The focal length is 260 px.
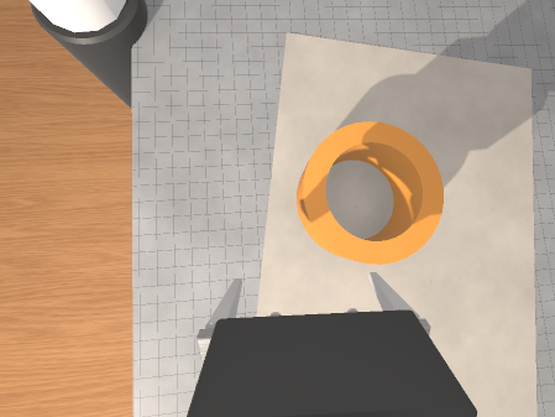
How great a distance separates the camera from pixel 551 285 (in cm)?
24.1

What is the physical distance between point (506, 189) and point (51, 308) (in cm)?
129.1

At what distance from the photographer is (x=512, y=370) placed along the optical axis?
0.759 feet

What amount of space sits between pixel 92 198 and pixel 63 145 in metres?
0.231

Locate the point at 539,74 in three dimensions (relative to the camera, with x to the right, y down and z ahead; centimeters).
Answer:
(27.9, -14.2, 26.3)

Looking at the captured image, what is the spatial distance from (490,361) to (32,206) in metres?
1.327

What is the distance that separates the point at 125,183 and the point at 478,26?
3.559ft

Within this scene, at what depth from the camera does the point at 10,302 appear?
963 millimetres

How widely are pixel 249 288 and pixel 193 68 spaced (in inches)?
8.35

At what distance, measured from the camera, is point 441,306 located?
0.236m

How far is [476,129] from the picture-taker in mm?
254

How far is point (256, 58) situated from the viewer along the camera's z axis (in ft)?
0.841

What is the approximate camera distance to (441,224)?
0.243 metres

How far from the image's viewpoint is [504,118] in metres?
0.256

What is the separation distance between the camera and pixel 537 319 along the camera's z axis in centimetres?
23.8

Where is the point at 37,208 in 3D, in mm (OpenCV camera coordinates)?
(-861, -1, 997)

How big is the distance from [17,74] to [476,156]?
1.493m

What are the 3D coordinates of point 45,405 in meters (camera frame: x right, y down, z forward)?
(-0.774, 0.658, 0.933)
